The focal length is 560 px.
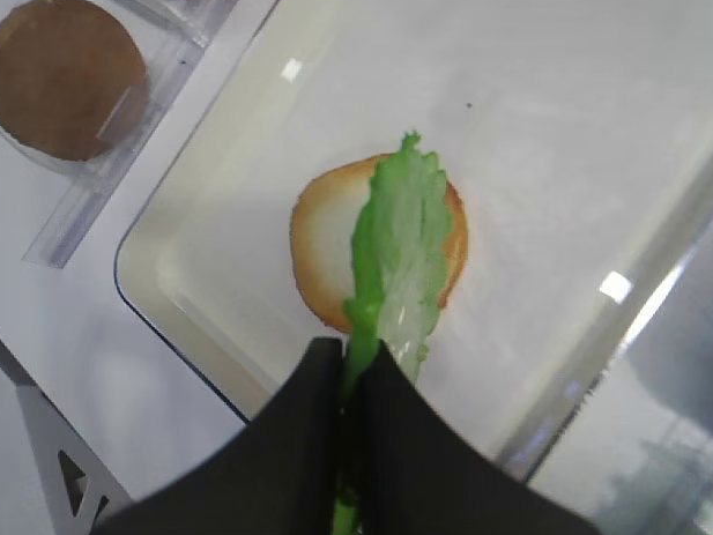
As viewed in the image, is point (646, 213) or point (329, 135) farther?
point (329, 135)

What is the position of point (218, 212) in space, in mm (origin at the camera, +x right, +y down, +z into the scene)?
(-85, -34, 348)

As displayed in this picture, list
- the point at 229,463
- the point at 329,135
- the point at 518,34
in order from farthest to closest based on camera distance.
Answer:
the point at 329,135, the point at 518,34, the point at 229,463

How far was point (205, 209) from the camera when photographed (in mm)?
352

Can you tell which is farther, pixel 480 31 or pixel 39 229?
pixel 39 229

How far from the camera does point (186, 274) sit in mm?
351

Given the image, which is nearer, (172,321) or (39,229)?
(172,321)

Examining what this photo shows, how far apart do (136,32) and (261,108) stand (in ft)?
0.42

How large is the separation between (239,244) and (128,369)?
0.350 feet

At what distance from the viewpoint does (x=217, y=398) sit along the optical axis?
13.00 inches

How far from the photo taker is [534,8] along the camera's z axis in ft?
0.97

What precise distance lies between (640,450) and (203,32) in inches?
13.83

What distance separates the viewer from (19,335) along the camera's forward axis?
395mm

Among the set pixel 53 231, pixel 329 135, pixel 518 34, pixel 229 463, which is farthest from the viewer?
pixel 53 231

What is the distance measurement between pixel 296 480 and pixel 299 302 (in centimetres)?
25.3

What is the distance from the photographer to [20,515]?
0.45 metres

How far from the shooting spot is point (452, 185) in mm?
297

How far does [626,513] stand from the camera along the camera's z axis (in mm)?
251

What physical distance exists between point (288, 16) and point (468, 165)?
144 millimetres

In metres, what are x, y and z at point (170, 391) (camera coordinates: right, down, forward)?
(-0.112, 0.074, 0.342)

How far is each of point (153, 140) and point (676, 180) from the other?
1.020 ft

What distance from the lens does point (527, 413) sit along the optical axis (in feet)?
0.88

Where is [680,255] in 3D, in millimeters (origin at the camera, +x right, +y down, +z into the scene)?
(146, -5, 257)
